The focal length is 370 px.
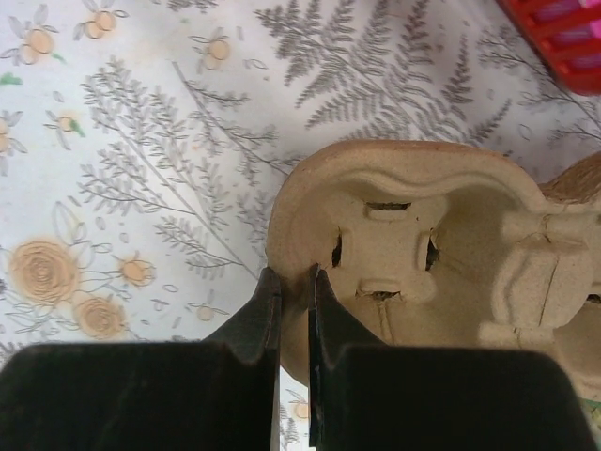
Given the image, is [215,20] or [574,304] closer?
[574,304]

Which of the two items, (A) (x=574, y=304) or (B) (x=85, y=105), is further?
(B) (x=85, y=105)

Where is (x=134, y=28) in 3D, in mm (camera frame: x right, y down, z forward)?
(-88, -106, 193)

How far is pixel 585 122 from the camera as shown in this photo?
20.4cm

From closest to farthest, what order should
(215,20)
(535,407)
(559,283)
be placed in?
(535,407)
(559,283)
(215,20)

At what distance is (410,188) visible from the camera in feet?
0.420

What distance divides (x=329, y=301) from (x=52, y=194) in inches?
7.33

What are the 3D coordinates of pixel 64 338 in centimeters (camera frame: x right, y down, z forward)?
(-14.6, 6.7, 22.5)

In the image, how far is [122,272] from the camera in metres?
0.217

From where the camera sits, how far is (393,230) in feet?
0.575

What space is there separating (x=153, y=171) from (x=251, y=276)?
0.082 meters

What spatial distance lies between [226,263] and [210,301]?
2.6 centimetres

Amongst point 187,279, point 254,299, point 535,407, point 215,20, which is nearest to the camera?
point 535,407

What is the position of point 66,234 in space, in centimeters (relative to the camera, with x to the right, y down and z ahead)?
(-13.6, 0.3, 21.3)

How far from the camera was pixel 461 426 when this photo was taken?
0.029 m

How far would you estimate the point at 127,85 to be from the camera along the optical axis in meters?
0.198

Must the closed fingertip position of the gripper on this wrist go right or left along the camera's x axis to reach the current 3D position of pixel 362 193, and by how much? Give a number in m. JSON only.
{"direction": "right", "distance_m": 0.026}

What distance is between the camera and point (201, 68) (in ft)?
0.646

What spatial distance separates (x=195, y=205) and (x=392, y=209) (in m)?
0.110

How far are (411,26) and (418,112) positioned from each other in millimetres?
44

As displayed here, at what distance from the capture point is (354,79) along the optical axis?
0.199m

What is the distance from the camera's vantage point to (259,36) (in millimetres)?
194

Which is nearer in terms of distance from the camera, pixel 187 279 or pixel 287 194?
pixel 287 194

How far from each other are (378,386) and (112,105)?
21.7 cm

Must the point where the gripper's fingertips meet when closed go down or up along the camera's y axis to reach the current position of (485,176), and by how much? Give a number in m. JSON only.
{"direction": "up", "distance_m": 0.037}

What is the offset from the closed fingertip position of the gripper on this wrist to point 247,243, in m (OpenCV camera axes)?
(-0.030, -0.011, 0.066)

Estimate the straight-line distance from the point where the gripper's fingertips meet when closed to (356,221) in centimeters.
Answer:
4.3
